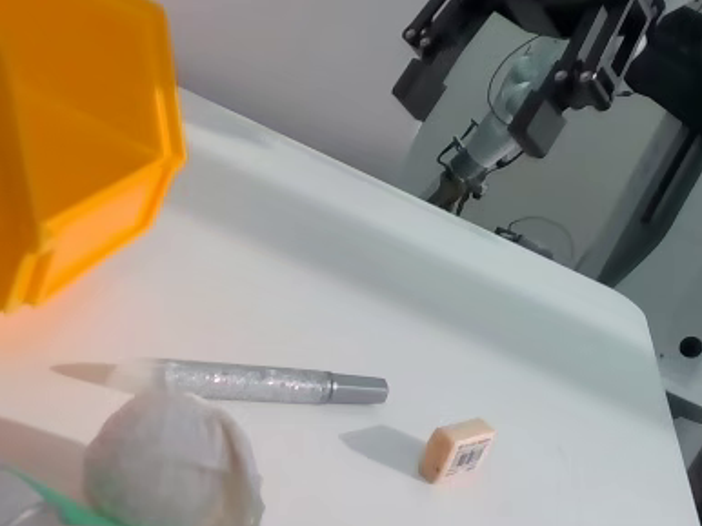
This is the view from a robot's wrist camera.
Question: Sanity check: how long is the eraser at (459, 448) really?
A: 0.4 cm
B: 3.6 cm
C: 0.8 cm
D: 1.7 cm
Answer: B

Question: How far back from the lens is the eraser at (459, 448)?
A: 46.3 cm
B: 206.5 cm
C: 436.0 cm
D: 97.8 cm
Answer: A

